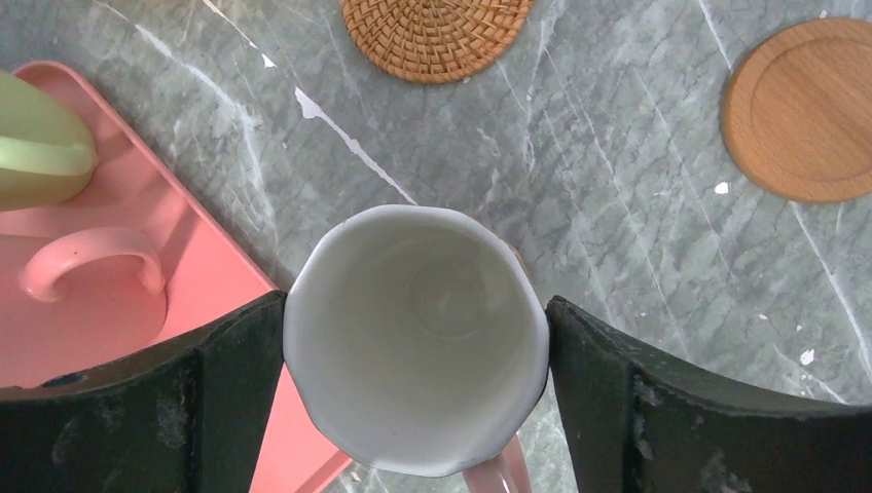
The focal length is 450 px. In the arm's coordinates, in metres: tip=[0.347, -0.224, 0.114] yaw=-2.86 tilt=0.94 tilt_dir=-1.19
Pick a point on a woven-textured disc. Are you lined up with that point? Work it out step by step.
Woven-textured disc: pixel (431, 40)
Where the gripper would land, going straight down: (427, 297)
Error right in the picture ≈ -0.008 m
Error up in the picture ≈ 0.135 m
Picture right, in the arm's axes = (cos(yaw), sin(yaw)) = (cos(-2.86), sin(-2.86)) = (-0.961, -0.278)
Picture up, in the arm's axes = (-sin(yaw), cos(yaw)) = (0.278, -0.961)
Move = error right * picture right + error up * picture up = -0.008 * (-0.961, -0.278) + 0.135 * (0.278, -0.961) = (0.045, -0.128) m
New position = tip + move = (0.347, -0.224) + (0.045, -0.128) = (0.392, -0.352) m
Length of the move = sqrt(0.045^2 + (-0.128)^2) = 0.136 m
Lined up (within 0.02 m)? 0.136 >= 0.02, so no
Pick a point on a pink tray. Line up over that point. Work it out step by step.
Pink tray: pixel (135, 195)
Where the gripper would land, going straight down: (427, 297)
Error right in the picture ≈ -0.189 m
Error up in the picture ≈ 0.054 m
Picture right, in the arm's axes = (cos(yaw), sin(yaw)) = (cos(-2.86), sin(-2.86)) = (-0.961, -0.278)
Picture up, in the arm's axes = (-sin(yaw), cos(yaw)) = (0.278, -0.961)
Move = error right * picture right + error up * picture up = -0.189 * (-0.961, -0.278) + 0.054 * (0.278, -0.961) = (0.197, 0.001) m
New position = tip + move = (0.347, -0.224) + (0.197, 0.001) = (0.544, -0.223) m
Length of the move = sqrt(0.197^2 + 0.001^2) = 0.197 m
Lined up already (within 0.02 m)? 0.197 >= 0.02, so no
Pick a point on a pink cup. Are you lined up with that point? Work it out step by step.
Pink cup: pixel (82, 298)
Where the gripper would land, going straight down: (427, 297)
Error right in the picture ≈ -0.157 m
Error up in the picture ≈ -0.003 m
Picture right, in the arm's axes = (cos(yaw), sin(yaw)) = (cos(-2.86), sin(-2.86)) = (-0.961, -0.278)
Picture up, in the arm's axes = (-sin(yaw), cos(yaw)) = (0.278, -0.961)
Move = error right * picture right + error up * picture up = -0.157 * (-0.961, -0.278) + (-0.003) * (0.278, -0.961) = (0.150, 0.047) m
New position = tip + move = (0.347, -0.224) + (0.150, 0.047) = (0.497, -0.177) m
Length of the move = sqrt(0.150^2 + 0.047^2) = 0.157 m
Lined up (within 0.02 m)? 0.157 >= 0.02, so no
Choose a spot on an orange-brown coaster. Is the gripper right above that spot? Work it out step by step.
Orange-brown coaster: pixel (797, 102)
Where the gripper would land, going straight down: (427, 297)
Error right in the picture ≈ 0.174 m
Error up in the picture ≈ 0.095 m
Picture right, in the arm's axes = (cos(yaw), sin(yaw)) = (cos(-2.86), sin(-2.86)) = (-0.961, -0.278)
Picture up, in the arm's axes = (-sin(yaw), cos(yaw)) = (0.278, -0.961)
Move = error right * picture right + error up * picture up = 0.174 * (-0.961, -0.278) + 0.095 * (0.278, -0.961) = (-0.141, -0.140) m
New position = tip + move = (0.347, -0.224) + (-0.141, -0.140) = (0.206, -0.364) m
Length of the move = sqrt((-0.141)^2 + (-0.140)^2) = 0.199 m
Lined up (within 0.02 m)? 0.199 >= 0.02, so no
